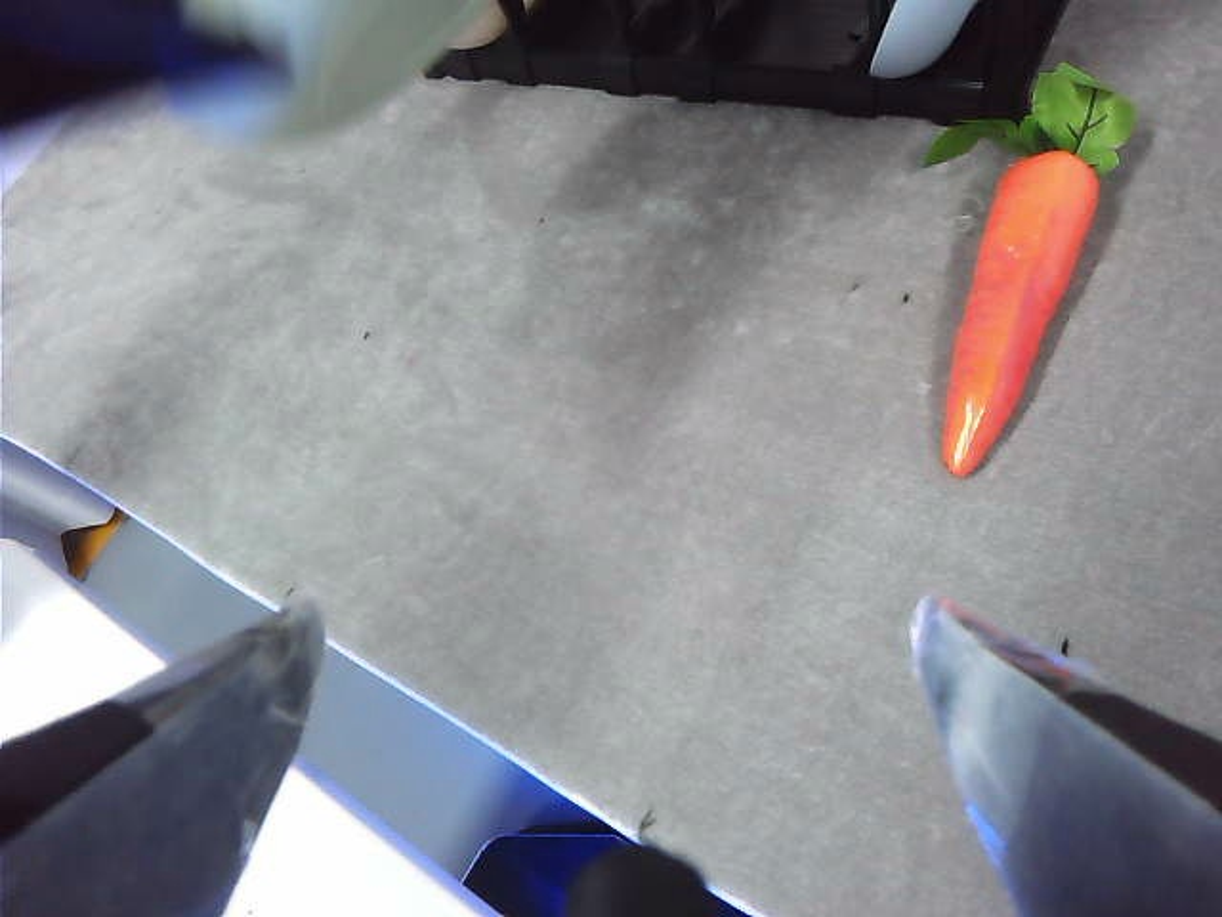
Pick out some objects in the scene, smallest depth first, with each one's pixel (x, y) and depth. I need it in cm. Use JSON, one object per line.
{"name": "light blue plastic object", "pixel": [338, 58], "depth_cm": 24.9}
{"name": "orange toy carrot", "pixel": [1035, 234], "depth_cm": 34.0}
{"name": "black plastic basket", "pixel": [816, 54], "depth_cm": 46.8}

